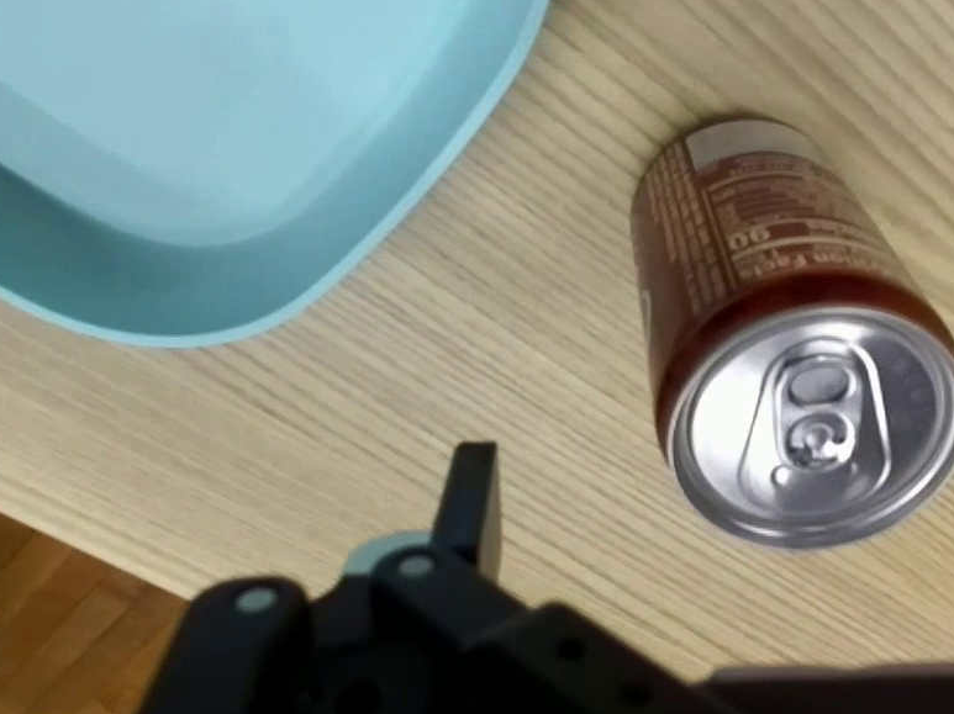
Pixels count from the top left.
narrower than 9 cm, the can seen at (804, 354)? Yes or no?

yes

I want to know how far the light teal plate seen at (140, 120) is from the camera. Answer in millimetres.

around 228 mm

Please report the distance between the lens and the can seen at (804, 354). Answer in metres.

around 0.154 m

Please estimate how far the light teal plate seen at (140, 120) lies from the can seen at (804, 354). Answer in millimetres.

around 177 mm

